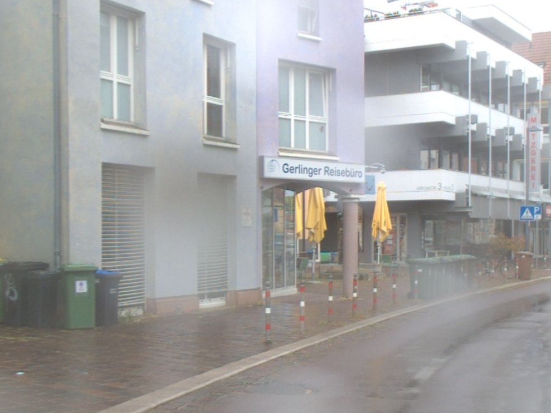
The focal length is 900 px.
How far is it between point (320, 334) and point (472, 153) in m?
38.0

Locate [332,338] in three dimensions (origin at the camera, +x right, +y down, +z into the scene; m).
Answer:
(0.95, 2.08, 14.80)

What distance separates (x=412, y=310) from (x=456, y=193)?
76.8ft

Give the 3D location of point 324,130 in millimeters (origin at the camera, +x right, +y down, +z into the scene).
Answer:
(1277, -1886, 23587)

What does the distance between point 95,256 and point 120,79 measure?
11.1 feet

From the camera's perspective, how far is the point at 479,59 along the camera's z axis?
46356 millimetres

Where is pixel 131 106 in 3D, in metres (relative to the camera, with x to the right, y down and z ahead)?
(-2.79, -1.85, 17.65)

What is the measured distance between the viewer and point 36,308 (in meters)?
15.4

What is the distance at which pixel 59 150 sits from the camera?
15785 millimetres

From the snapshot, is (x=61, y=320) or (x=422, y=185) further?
(x=422, y=185)

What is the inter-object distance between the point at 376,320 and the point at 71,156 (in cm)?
669

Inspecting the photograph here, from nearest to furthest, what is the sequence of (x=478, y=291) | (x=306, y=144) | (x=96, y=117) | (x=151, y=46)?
(x=96, y=117) < (x=151, y=46) < (x=306, y=144) < (x=478, y=291)

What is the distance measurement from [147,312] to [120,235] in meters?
1.68

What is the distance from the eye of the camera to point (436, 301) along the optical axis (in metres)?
23.2

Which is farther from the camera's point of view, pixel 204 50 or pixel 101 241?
pixel 204 50

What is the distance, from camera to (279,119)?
72.0ft

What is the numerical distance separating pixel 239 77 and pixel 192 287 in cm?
481

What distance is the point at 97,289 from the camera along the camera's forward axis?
596 inches

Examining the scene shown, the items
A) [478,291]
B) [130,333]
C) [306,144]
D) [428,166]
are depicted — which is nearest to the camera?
[130,333]

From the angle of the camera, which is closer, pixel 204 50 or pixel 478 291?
pixel 204 50

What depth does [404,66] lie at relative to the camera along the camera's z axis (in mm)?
45231

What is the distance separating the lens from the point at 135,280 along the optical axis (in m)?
17.5

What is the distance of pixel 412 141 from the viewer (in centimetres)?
4484
